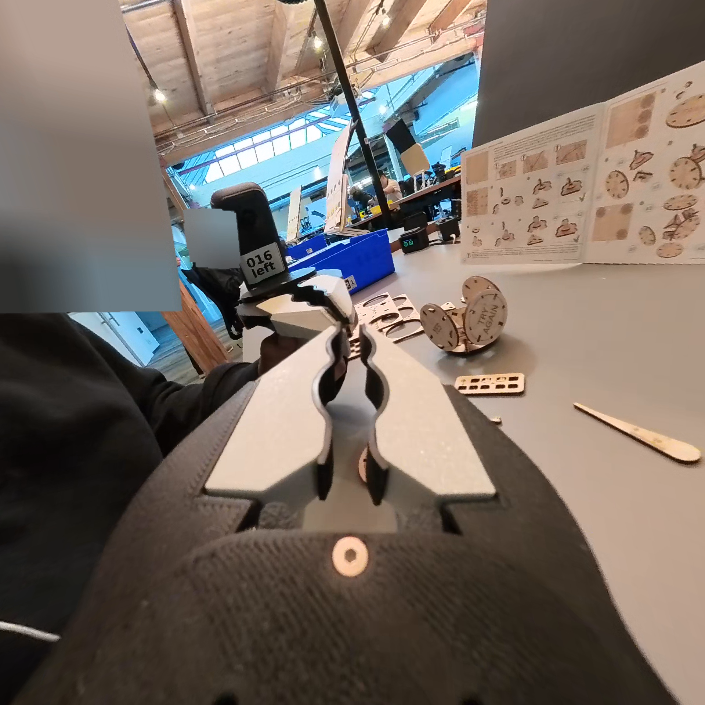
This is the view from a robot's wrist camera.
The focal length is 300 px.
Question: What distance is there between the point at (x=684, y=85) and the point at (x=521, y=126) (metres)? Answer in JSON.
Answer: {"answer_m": 0.196}

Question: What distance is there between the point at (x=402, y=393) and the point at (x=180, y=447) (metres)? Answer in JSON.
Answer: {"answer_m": 0.062}

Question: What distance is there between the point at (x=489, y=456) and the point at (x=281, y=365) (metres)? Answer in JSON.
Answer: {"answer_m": 0.068}

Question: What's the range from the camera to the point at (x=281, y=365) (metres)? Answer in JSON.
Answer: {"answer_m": 0.102}

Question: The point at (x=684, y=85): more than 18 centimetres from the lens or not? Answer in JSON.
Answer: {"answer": true}

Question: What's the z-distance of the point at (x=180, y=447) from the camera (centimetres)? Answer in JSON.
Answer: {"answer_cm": 7.3}

